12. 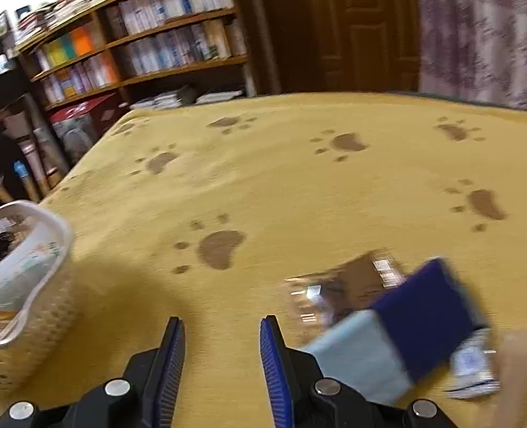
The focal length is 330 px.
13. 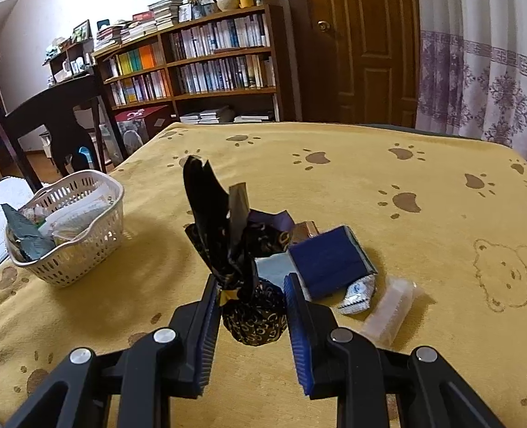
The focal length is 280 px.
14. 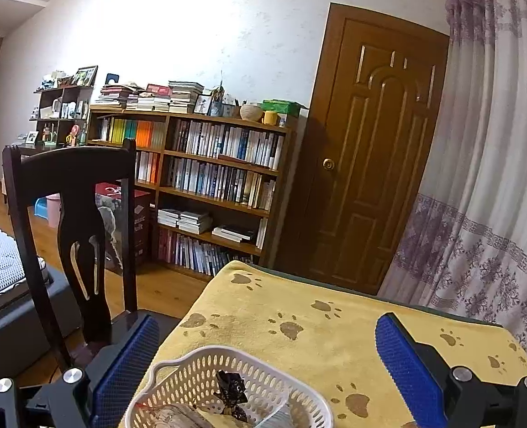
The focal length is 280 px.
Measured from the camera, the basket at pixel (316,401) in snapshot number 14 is 23.6 centimetres away.
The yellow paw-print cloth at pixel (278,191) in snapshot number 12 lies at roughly 30.8 centimetres from the camera.
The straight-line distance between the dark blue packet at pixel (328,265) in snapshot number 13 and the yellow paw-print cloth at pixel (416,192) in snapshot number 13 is 19.6 centimetres.
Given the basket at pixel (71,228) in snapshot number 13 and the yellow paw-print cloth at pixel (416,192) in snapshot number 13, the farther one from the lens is the yellow paw-print cloth.
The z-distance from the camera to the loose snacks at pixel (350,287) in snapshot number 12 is 19.3 centimetres.
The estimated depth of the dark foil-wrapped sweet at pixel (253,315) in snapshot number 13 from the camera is 10.9 centimetres.
